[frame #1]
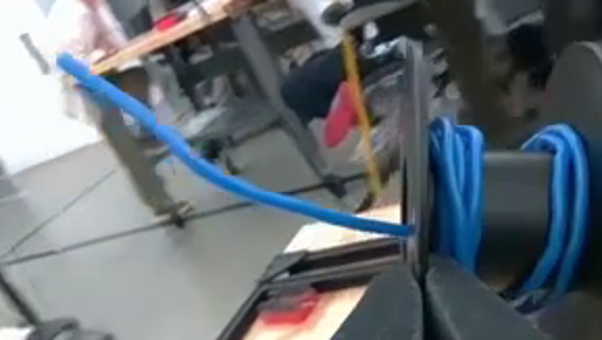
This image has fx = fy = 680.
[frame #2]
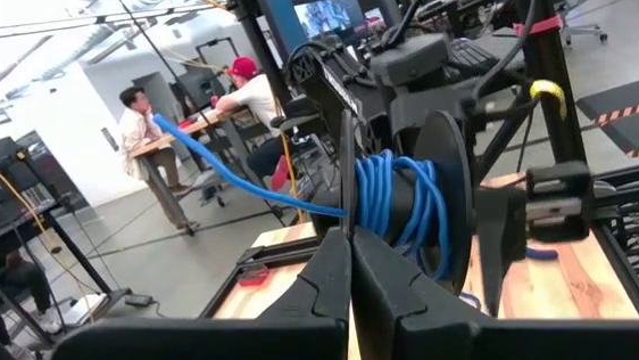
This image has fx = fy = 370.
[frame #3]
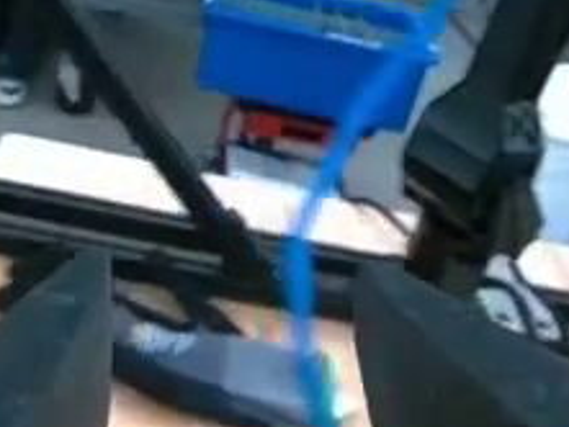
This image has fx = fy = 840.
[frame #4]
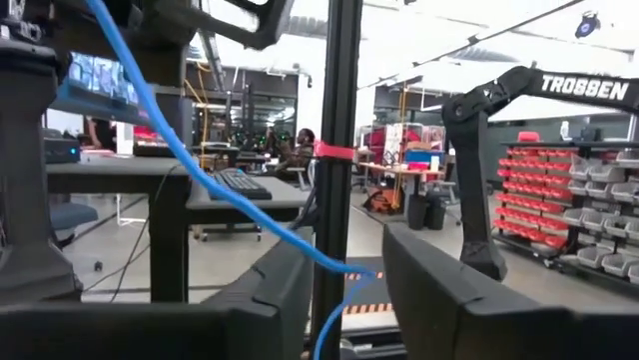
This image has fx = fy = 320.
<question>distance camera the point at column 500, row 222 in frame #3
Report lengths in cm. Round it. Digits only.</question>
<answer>58</answer>
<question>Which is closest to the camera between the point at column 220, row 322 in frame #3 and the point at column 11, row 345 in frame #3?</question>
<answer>point at column 11, row 345 in frame #3</answer>
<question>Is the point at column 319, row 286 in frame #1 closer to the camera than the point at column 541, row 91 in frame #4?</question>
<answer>no</answer>
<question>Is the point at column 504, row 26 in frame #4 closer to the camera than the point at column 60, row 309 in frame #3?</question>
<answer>no</answer>
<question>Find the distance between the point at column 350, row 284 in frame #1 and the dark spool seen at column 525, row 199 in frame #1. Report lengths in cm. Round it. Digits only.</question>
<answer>69</answer>
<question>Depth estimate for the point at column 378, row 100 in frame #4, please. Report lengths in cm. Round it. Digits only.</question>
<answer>513</answer>
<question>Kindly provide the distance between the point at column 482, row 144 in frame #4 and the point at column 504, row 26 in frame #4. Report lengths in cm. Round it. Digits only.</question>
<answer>454</answer>
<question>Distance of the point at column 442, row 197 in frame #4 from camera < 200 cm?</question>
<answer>no</answer>
